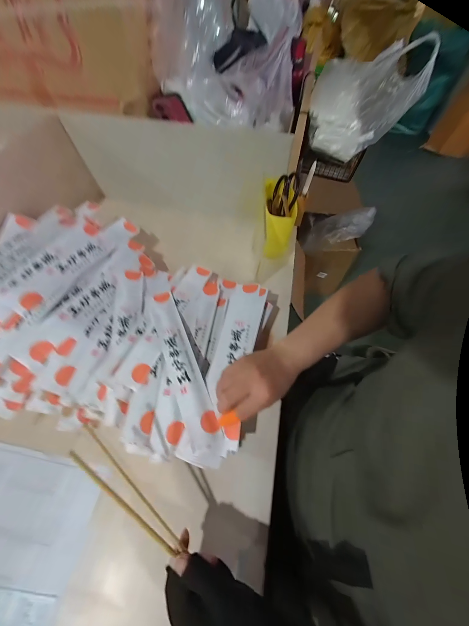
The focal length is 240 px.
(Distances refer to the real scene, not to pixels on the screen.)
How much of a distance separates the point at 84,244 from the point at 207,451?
1.440ft

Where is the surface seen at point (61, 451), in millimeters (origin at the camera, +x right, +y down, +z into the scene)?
(-267, 214, 368)

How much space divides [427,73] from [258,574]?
2.714 feet

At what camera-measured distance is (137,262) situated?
49.7cm

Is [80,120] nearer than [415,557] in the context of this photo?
No

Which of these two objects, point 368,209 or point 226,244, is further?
point 368,209

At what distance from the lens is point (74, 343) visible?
392 millimetres

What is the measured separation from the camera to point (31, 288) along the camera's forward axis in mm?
402

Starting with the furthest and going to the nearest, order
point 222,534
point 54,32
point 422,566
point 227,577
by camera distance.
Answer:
point 54,32 > point 222,534 > point 227,577 > point 422,566

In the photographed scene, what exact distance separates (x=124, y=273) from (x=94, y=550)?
421 millimetres

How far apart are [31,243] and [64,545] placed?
0.494 m

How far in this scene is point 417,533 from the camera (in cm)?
18.8

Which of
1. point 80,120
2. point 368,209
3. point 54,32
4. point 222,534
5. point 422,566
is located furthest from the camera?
point 368,209

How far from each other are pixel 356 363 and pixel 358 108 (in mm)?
522

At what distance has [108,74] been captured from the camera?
48.2cm

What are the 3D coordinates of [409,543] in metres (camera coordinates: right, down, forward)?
(0.139, 0.183, 0.190)

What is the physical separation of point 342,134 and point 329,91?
0.113 meters

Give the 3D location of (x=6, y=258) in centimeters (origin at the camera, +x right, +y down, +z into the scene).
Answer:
(-41.7, -10.0, 43.7)

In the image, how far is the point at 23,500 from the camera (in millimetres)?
341

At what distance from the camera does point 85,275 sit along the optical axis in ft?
1.482

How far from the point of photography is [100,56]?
45.7 centimetres

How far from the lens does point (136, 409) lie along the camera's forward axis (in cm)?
35.4

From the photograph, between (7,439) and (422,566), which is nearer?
(422,566)
